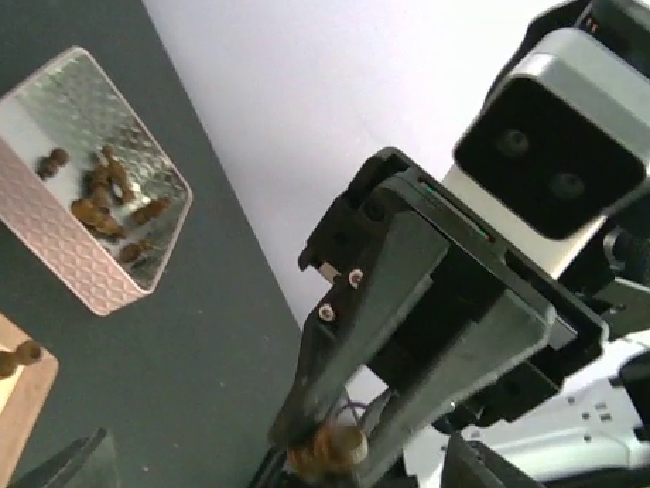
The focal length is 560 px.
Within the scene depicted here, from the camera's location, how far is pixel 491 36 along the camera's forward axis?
729mm

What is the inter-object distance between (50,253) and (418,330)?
30.9 cm

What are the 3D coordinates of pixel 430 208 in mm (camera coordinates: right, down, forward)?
(33, -11, 179)

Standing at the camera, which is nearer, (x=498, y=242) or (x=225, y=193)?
(x=498, y=242)

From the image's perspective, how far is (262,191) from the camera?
2.707ft

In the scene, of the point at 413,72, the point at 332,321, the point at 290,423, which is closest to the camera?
the point at 290,423

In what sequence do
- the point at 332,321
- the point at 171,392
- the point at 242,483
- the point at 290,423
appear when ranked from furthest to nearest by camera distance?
the point at 242,483, the point at 171,392, the point at 332,321, the point at 290,423

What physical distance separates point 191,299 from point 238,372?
9.7 centimetres

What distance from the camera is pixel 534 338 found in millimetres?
165

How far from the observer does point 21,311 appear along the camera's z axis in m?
0.363

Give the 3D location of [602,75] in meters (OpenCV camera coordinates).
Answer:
(0.067, -0.041, 0.142)

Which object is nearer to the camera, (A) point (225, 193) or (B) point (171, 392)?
(B) point (171, 392)

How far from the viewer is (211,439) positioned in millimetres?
501

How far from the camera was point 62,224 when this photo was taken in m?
0.380

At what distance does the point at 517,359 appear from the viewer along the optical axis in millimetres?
162

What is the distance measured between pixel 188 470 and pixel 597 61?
1.414 feet

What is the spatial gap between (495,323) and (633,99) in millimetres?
67

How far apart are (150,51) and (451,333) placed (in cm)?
65.8

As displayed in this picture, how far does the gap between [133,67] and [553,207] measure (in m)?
0.609

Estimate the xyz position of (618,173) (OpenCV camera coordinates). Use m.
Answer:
(0.073, -0.017, 0.145)

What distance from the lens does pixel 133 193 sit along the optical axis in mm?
519

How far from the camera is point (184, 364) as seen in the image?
1.678 feet
